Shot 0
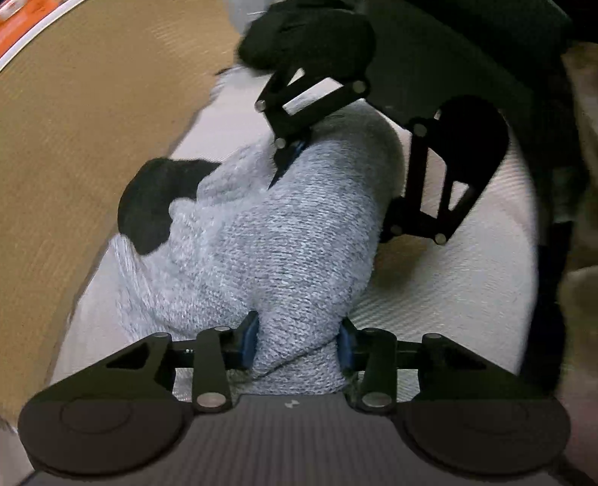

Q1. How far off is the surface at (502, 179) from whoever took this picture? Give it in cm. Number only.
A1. 17.7

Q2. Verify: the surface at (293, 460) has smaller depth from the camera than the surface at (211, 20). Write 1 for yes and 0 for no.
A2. 1

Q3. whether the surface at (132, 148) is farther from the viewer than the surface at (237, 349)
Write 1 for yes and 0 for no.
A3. 1

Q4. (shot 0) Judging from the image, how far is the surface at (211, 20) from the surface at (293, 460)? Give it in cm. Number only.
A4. 62.7

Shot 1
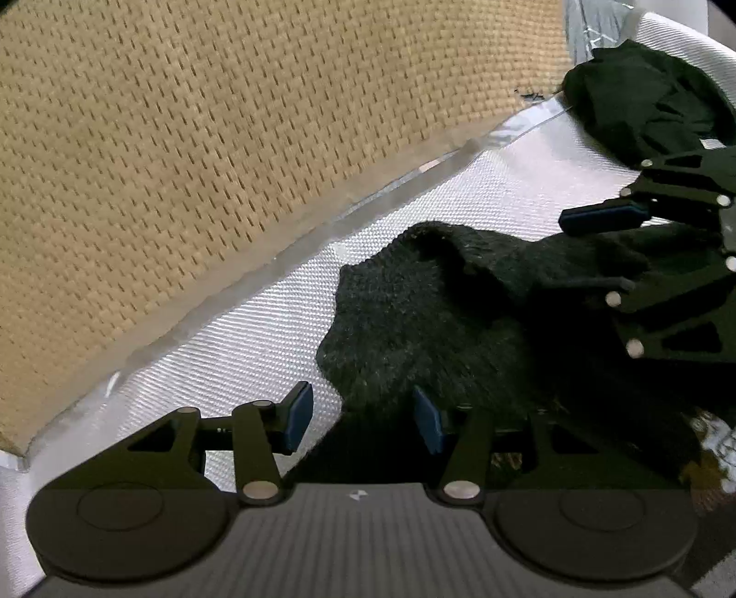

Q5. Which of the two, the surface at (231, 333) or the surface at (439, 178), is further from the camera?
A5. surface at (439, 178)

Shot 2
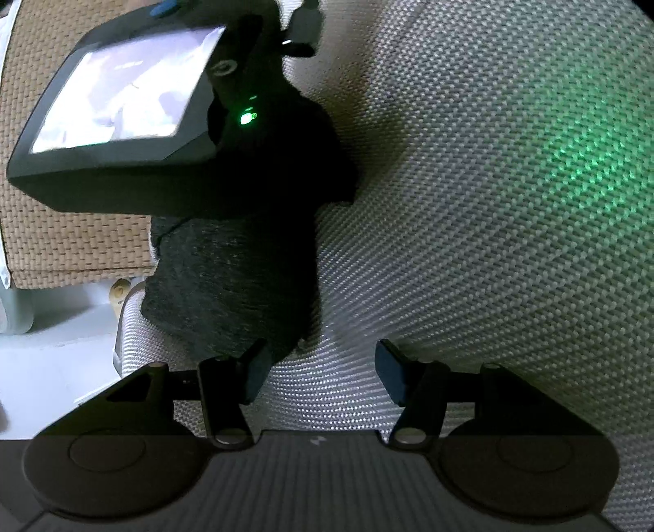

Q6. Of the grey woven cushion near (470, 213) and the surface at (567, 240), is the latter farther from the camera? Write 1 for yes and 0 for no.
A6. 0

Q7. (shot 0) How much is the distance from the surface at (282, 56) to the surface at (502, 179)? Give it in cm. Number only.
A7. 36.3

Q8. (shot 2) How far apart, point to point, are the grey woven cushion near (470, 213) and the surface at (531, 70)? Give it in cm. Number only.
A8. 6.7

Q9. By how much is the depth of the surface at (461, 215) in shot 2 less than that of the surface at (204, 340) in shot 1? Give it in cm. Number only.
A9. 15.5

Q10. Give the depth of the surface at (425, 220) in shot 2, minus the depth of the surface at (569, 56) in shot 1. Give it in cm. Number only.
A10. -20.5

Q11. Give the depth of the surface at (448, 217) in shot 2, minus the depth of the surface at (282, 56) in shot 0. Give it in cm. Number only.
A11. -25.2

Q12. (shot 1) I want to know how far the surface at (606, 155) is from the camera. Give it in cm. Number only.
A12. 27.7

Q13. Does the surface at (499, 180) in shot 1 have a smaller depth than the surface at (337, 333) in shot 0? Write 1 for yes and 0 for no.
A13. 0

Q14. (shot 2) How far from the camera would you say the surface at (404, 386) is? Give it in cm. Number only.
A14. 10.5

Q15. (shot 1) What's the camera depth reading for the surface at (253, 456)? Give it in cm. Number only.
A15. 7.3

